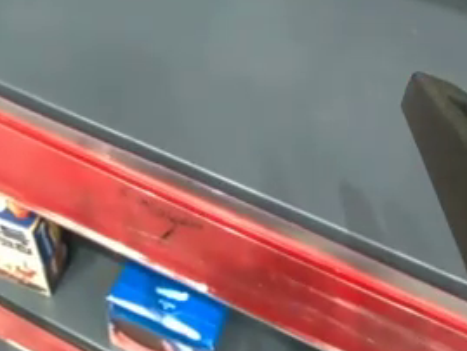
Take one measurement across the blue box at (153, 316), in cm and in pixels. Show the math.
Real size ≈ 9.0 cm
Opposite edges: (108, 294), (214, 347)
Size in the image = √((214 − 108)² + (347 − 294)²) = 119 px
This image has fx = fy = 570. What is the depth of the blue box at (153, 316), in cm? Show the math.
Distance = focal length × real size ÷ size in the image = 570 × 9.0 ÷ 119 = 43.1 cm
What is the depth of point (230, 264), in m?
0.25
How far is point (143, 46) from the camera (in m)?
0.28
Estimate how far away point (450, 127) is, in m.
0.11
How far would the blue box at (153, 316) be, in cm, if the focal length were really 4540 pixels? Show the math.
Distance = focal length × real size ÷ size in the image = 4540 × 9.0 ÷ 119 = 343.4 cm
